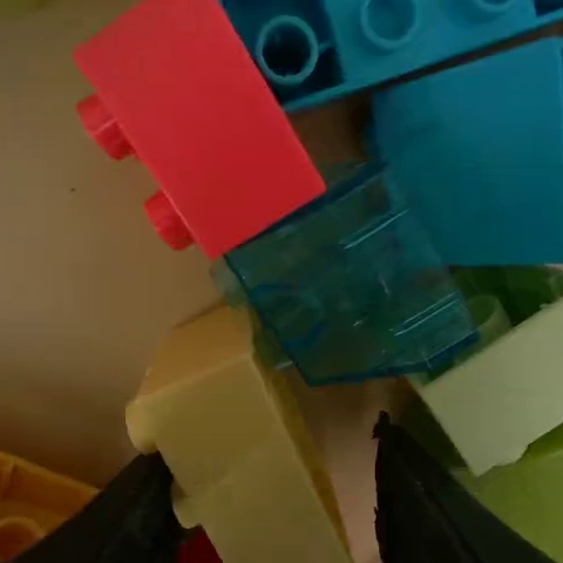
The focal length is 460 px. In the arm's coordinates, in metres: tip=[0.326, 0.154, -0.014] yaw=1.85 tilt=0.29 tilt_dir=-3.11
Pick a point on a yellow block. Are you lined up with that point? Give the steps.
Yellow block: at (239, 452)
Where the gripper would land: (282, 452)
Error right in the image ≈ -0.009 m
Error up in the image ≈ 0.013 m
Image right, in the arm's axes = (cos(yaw), sin(yaw)) = (cos(1.85), sin(1.85)) = (-0.276, 0.961)
Image up, in the arm's axes = (-sin(yaw), cos(yaw)) = (-0.961, -0.276)
Move = error right × image right + error up × image up = -0.009 × (-0.276, 0.961) + 0.013 × (-0.961, -0.276) = (-0.010, -0.012) m
New position = tip + move = (0.326, 0.154) + (-0.010, -0.012) = (0.316, 0.142) m
Distance to move = √((-0.010)² + (-0.012)²) = 0.016 m
Lined up (within 0.02 m)? 0.016 < 0.02, so yes
